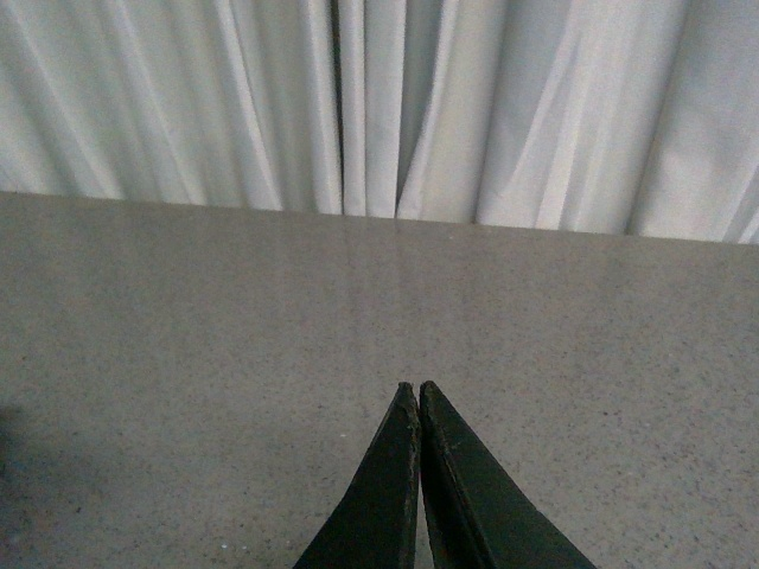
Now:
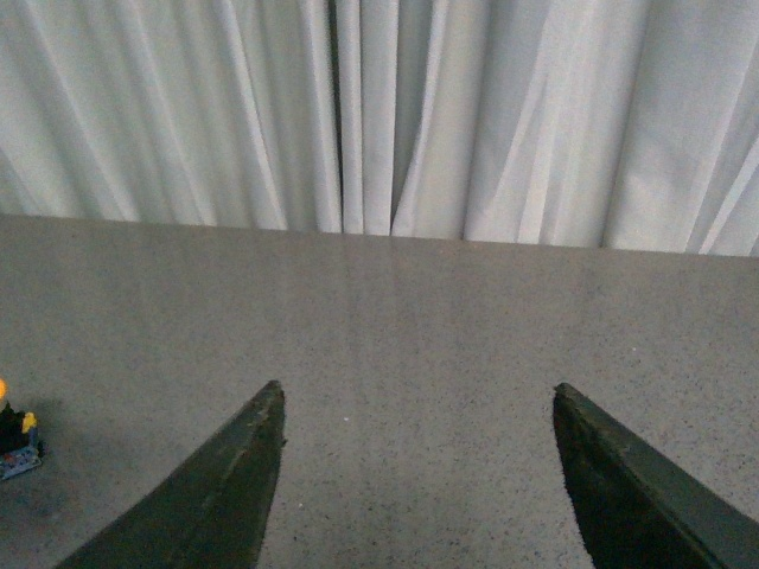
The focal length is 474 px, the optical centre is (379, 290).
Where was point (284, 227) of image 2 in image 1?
[278, 206]
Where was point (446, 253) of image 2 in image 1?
[456, 238]
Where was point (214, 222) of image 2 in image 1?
[202, 200]
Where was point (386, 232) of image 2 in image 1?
[390, 214]
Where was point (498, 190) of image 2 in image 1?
[516, 169]
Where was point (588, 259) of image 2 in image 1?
[615, 247]
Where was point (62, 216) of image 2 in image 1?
[39, 192]
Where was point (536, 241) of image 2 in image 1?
[557, 226]
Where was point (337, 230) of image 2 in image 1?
[337, 211]
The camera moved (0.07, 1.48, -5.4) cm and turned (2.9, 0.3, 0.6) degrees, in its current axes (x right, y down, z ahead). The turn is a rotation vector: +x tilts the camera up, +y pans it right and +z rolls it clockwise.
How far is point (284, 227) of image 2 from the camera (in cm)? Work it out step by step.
Same point in image 1: (278, 206)
Lens distortion: small
Corrected for the turn = (278, 206) rotated by (-2.9, -0.3, -0.6) degrees = (275, 232)
Parallax in x = 275 − 284 = -9 px, too small to triangulate
Depth by eye ≈ 71.0 cm
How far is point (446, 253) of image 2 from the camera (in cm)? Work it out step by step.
Same point in image 1: (456, 238)
Lens distortion: small
Corrected for the turn = (456, 238) rotated by (-2.9, -0.3, -0.6) degrees = (453, 261)
Parallax in y = 261 − 253 = 8 px, too small to triangulate
Depth by eye ≈ 61.7 cm
